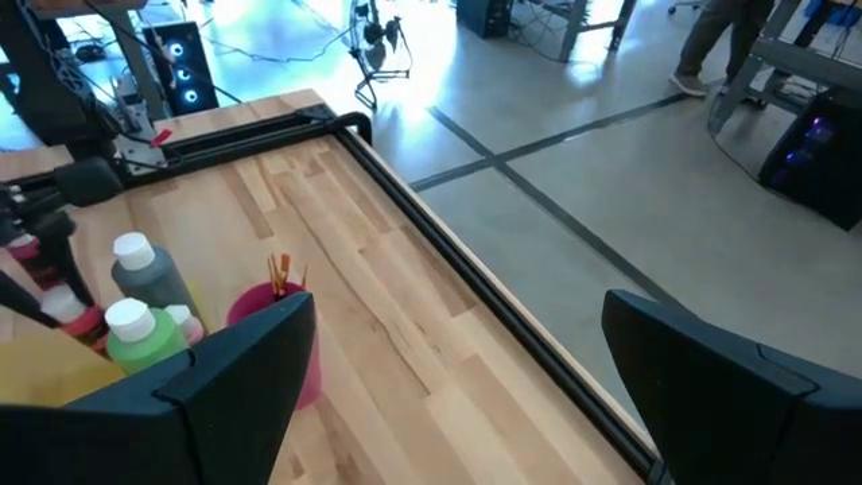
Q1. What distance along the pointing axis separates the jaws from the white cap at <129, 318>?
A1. 187 mm

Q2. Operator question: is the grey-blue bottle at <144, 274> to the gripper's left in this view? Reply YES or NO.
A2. YES

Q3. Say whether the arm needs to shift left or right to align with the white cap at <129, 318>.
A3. left

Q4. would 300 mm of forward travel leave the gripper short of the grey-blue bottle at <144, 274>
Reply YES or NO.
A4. NO

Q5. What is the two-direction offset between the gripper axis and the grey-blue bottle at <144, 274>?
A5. left 262 mm, down 109 mm

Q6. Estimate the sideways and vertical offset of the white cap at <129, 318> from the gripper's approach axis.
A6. left 234 mm, down 114 mm

